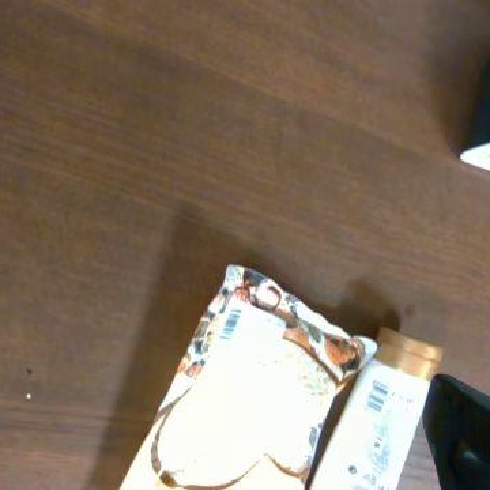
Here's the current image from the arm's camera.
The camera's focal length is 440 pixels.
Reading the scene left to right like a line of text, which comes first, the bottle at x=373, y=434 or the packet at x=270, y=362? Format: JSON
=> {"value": "the packet"}
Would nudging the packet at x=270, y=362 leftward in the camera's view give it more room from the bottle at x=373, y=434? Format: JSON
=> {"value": "yes"}
